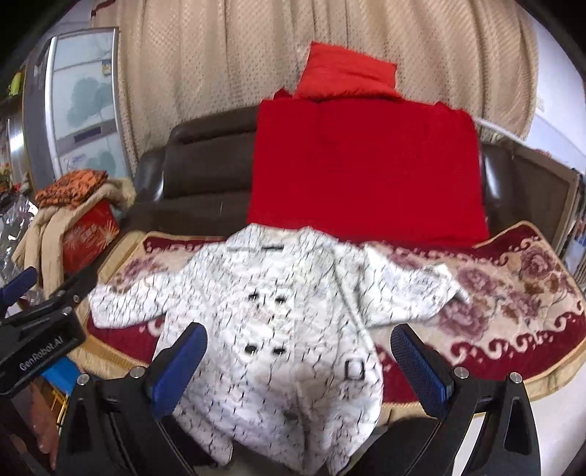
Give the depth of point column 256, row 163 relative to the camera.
About 0.742m.
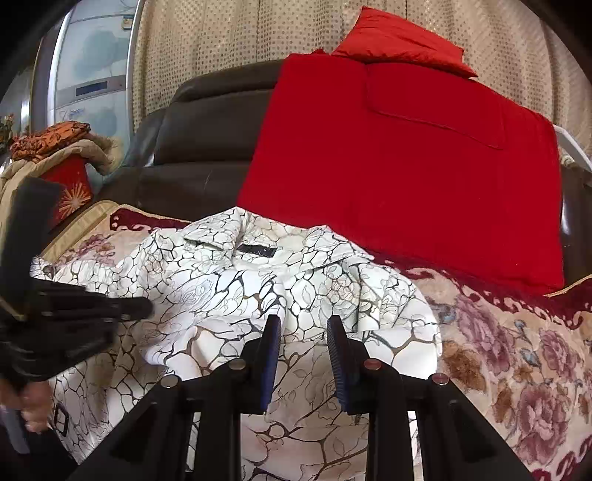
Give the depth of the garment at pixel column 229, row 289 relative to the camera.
About 0.238m.
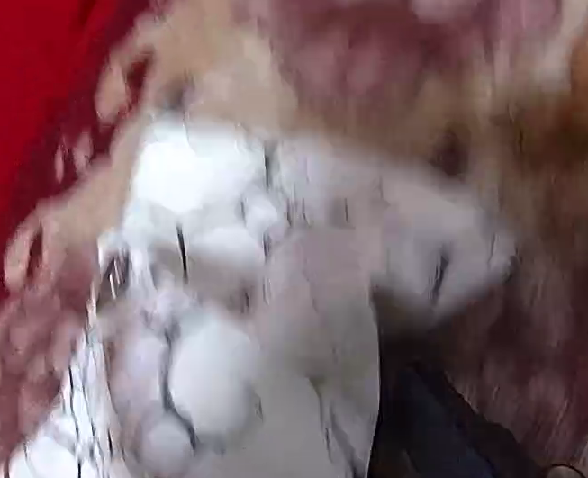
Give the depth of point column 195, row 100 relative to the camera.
About 0.200m.
